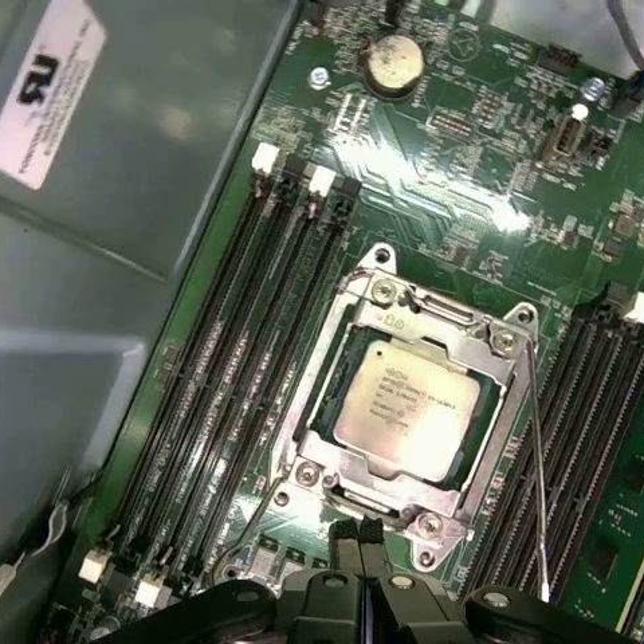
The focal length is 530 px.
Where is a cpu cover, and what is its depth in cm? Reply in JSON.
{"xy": [408, 409], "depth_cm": 18.2}
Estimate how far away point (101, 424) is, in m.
0.187
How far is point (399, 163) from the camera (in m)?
0.194
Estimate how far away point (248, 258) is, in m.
0.191
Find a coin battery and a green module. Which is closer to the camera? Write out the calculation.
Coin battery: pixel (395, 61), depth ≈ 18.8 cm
Green module: pixel (637, 495), depth ≈ 16.8 cm
Compare the depths: 16.8 < 18.8
Closer to the camera: green module
